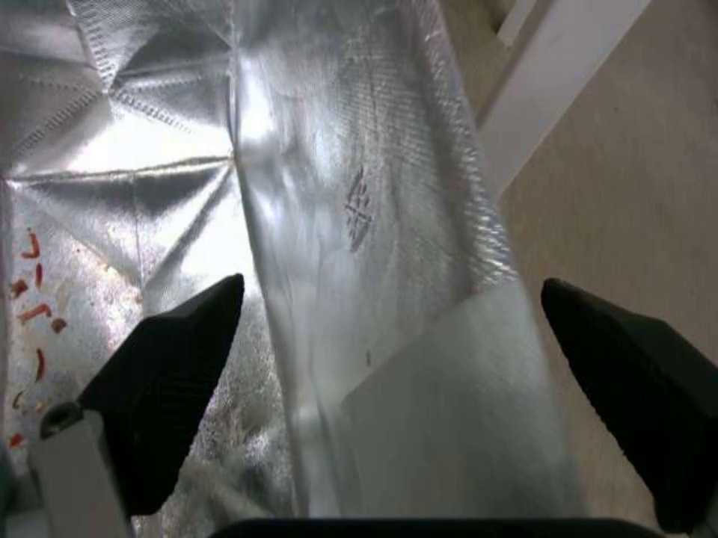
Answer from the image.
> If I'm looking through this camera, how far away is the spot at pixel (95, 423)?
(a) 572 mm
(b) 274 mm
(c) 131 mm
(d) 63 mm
(d) 63 mm
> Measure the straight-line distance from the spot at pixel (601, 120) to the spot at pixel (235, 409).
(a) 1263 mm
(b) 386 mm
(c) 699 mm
(c) 699 mm
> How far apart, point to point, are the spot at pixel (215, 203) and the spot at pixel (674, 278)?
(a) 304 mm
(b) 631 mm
(b) 631 mm
